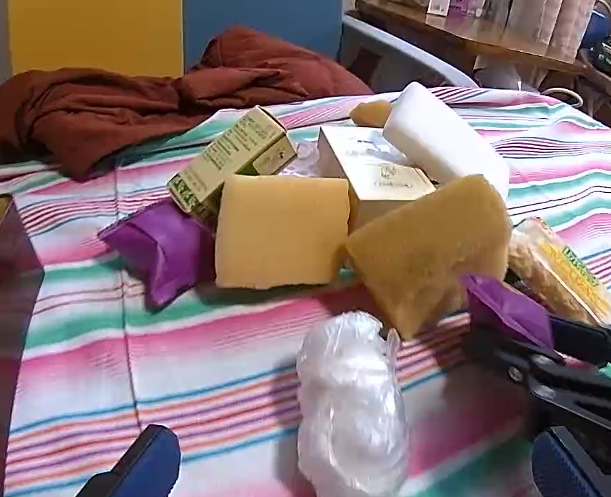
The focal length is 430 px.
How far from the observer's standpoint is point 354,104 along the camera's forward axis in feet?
1.431

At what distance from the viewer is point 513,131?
1.505 ft

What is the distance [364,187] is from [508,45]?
937 millimetres

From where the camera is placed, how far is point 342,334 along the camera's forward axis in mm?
159

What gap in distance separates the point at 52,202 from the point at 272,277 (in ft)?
0.647

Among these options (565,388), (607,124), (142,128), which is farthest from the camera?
(607,124)

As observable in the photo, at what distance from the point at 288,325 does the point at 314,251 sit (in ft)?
0.130

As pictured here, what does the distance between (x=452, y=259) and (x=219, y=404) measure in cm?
12.3

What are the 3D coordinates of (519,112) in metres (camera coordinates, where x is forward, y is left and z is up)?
(0.524, -0.294, 0.202)

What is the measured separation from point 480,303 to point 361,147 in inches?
5.30

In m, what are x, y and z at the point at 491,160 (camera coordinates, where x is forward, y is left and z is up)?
(0.278, -0.131, 0.066)

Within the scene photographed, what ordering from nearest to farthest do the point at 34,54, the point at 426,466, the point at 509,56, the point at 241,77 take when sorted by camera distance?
the point at 426,466 → the point at 241,77 → the point at 34,54 → the point at 509,56

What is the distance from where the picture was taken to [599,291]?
8.58 inches

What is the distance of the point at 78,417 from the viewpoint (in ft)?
0.515

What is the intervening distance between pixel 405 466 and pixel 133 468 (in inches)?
3.71

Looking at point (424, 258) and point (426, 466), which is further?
point (424, 258)

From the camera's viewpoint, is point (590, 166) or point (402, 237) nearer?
point (402, 237)

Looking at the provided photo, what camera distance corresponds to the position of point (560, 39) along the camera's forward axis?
124.4 cm

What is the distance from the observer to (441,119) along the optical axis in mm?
268

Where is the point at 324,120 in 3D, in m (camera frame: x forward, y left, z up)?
(0.410, -0.016, 0.128)

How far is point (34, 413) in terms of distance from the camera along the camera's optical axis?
15.4cm

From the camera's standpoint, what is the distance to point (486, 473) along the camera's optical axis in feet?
0.492

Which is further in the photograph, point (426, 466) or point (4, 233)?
point (4, 233)
